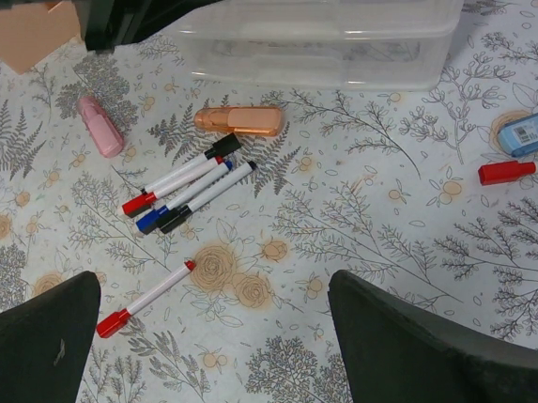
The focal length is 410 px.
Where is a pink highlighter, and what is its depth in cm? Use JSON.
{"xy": [108, 140], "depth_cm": 41.4}
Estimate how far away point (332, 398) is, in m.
0.301
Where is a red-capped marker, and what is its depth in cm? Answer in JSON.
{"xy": [503, 173], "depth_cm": 29.8}
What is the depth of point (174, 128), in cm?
41.1
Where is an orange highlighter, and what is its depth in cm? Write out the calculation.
Position in the image: (227, 119)
Edge pixels: (194, 121), (281, 121)
Apparent span = 281 - 194 = 87 px
Actual span ≈ 8.4 cm
Distance = focal length × actual span / apparent span = 410 × 8.4 / 87 = 39.6 cm
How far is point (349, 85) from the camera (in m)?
0.364
